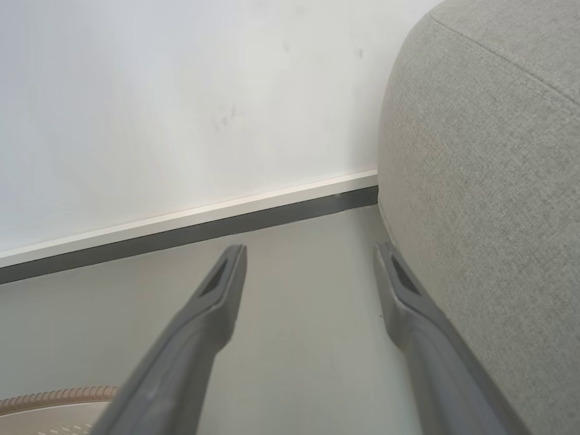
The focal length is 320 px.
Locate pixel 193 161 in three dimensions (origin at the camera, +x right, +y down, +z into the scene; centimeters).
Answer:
(-13.8, -8.0, 48.3)

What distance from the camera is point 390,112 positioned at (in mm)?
294

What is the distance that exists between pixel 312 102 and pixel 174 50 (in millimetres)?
172

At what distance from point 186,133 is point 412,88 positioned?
31.3 centimetres

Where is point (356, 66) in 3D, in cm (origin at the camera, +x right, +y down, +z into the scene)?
(8.4, -19.0, 40.7)

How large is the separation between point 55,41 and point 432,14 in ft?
1.294

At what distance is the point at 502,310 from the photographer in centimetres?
13.4

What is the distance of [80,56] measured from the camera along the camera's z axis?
0.393 metres

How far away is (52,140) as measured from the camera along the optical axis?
45.3 cm

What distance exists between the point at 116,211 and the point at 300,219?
0.294 meters

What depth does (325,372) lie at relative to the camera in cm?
36.7

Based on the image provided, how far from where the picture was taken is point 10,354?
499mm

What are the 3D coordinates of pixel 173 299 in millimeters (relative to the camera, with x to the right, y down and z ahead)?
(-181, 129, 507)

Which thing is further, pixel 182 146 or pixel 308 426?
pixel 182 146

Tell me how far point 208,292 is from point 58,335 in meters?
0.558

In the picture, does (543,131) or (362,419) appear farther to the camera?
(362,419)

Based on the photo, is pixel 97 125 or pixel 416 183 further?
pixel 97 125

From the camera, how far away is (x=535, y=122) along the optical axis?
13.4 cm

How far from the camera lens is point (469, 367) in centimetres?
6.1

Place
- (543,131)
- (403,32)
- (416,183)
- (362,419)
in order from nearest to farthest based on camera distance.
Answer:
(543,131), (416,183), (362,419), (403,32)

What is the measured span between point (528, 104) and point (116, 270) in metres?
0.625

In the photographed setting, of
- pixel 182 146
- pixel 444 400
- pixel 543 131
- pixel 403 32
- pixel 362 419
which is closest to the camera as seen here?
pixel 444 400

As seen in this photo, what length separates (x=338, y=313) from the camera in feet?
1.372
